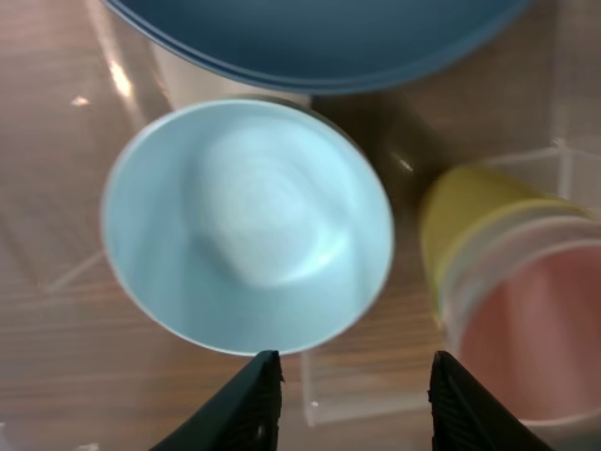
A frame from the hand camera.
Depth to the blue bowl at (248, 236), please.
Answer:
0.243 metres
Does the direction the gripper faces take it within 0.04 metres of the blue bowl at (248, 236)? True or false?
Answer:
false
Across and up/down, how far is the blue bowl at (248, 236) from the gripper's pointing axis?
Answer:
0.065 metres left and 0.040 metres down
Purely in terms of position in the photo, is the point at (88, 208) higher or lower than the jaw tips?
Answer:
higher
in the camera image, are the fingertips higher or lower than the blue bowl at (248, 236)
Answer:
lower
